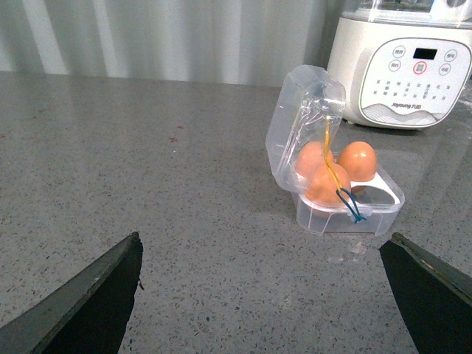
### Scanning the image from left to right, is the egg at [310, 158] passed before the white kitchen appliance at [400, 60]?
yes

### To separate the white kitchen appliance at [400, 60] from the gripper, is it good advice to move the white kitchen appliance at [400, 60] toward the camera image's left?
no

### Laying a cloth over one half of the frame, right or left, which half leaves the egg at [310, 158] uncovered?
left

